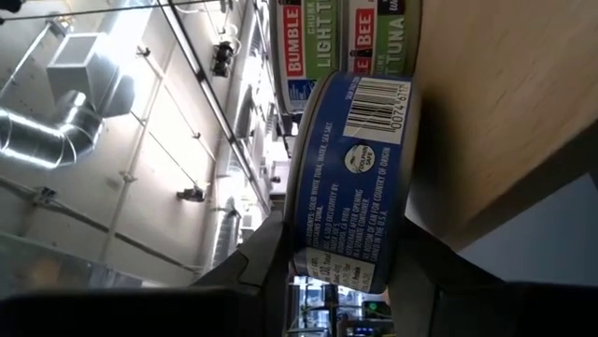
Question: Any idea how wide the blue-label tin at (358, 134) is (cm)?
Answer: around 3.6 centimetres

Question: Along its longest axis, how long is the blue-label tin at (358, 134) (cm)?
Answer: around 7.3 centimetres

